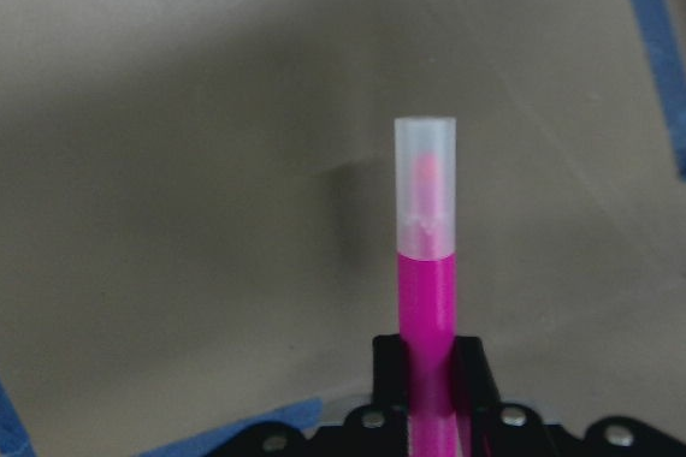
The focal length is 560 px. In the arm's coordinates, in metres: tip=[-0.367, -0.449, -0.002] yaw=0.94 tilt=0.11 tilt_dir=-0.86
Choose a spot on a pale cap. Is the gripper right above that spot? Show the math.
Pale cap: pixel (425, 170)
Going straight down, the gripper lands at: (426, 369)
Gap right in the image ~ -0.001 m
Gap up in the image ~ 0.061 m
Image right, in the arm's axes = (cos(yaw), sin(yaw)) = (cos(0.94), sin(0.94)) = (0.590, 0.808)
Image up, in the arm's axes = (-sin(yaw), cos(yaw)) = (-0.808, 0.590)
Move = gap right * image right + gap up * image up = -0.001 * (0.590, 0.808) + 0.061 * (-0.808, 0.590) = (-0.050, 0.035) m
Goal = tip + move = (-0.367, -0.449) + (-0.050, 0.035) = (-0.417, -0.414) m
Distance to move = sqrt((-0.050)**2 + 0.035**2) = 0.061 m
Lined up (within 0.02 m)? 0.061 >= 0.02, so no
